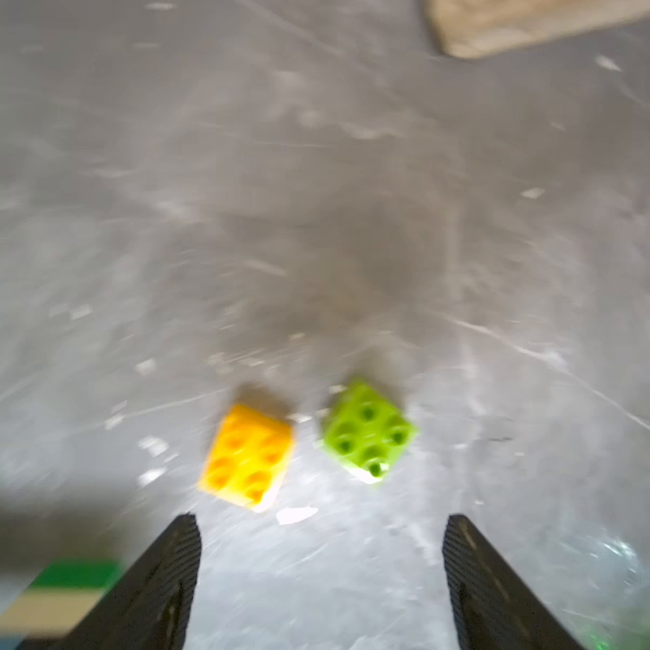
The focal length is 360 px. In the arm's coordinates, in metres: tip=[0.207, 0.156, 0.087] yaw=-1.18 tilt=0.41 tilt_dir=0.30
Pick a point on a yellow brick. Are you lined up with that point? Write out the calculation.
Yellow brick: at (246, 463)
Going straight down, the gripper lands at: (310, 423)
Offset right in the picture ≈ -0.029 m
Offset up in the picture ≈ -0.010 m
Picture right, in the arm's axes = (cos(yaw), sin(yaw)) = (cos(-1.18), sin(-1.18)) = (0.381, -0.925)
Picture up, in the arm's axes = (-sin(yaw), cos(yaw)) = (0.925, 0.381)
Move = offset right × picture right + offset up × picture up = -0.029 × (0.381, -0.925) + (-0.010) × (0.925, 0.381) = (-0.020, 0.023) m
Goal = tip + move = (0.207, 0.156) + (-0.020, 0.023) = (0.187, 0.179) m
Length of the move = √((-0.020)² + 0.023²) = 0.030 m
Lined up (within 0.02 m)? 0.030 ≥ 0.02, so no
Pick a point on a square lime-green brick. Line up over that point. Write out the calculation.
Square lime-green brick: at (369, 434)
Going straight down, the gripper lands at: (310, 423)
Offset right in the picture ≈ 0.025 m
Offset up in the picture ≈ 0.001 m
Picture right, in the arm's axes = (cos(yaw), sin(yaw)) = (cos(-1.18), sin(-1.18)) = (0.381, -0.925)
Picture up, in the arm's axes = (-sin(yaw), cos(yaw)) = (0.925, 0.381)
Move = offset right × picture right + offset up × picture up = 0.025 × (0.381, -0.925) + 0.001 × (0.925, 0.381) = (0.010, -0.023) m
Goal = tip + move = (0.207, 0.156) + (0.010, -0.023) = (0.217, 0.133) m
Length of the move = √(0.010² + (-0.023)²) = 0.025 m
Lined up to begin with (within 0.02 m)? 0.025 ≥ 0.02, so no
